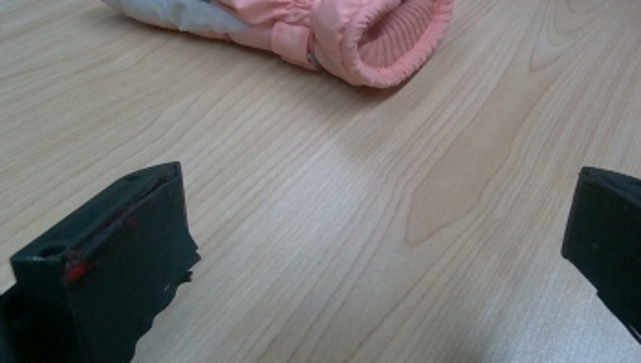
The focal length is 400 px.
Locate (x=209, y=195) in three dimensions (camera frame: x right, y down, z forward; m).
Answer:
(-0.043, 0.005, 0.158)

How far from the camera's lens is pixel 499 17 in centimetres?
23.8

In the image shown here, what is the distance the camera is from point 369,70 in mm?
177

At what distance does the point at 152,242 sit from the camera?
0.078 metres

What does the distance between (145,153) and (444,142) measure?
0.426ft

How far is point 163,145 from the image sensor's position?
0.583 ft

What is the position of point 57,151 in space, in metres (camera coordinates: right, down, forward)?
(-0.115, -0.013, 0.179)

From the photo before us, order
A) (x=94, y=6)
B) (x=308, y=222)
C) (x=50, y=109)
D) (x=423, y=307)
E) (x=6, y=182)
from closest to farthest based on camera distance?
1. (x=423, y=307)
2. (x=308, y=222)
3. (x=6, y=182)
4. (x=50, y=109)
5. (x=94, y=6)

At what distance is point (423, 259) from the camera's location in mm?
135

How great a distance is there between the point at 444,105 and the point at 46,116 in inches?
7.50

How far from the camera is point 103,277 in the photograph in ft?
0.213

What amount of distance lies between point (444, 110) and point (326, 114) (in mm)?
55

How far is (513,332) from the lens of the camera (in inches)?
4.62

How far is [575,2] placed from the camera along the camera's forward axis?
0.808 ft

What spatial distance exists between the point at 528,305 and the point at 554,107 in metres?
0.105

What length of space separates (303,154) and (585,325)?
116 millimetres

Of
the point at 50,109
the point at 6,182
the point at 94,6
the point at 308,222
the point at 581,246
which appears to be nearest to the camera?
the point at 581,246

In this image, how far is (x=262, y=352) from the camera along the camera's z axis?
0.119m

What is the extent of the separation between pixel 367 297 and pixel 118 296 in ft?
0.258

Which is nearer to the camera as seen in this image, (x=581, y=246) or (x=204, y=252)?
(x=581, y=246)

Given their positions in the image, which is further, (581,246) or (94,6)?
(94,6)

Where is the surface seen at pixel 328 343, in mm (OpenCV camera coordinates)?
(3, 48, 119)

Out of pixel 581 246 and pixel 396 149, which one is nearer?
pixel 581 246
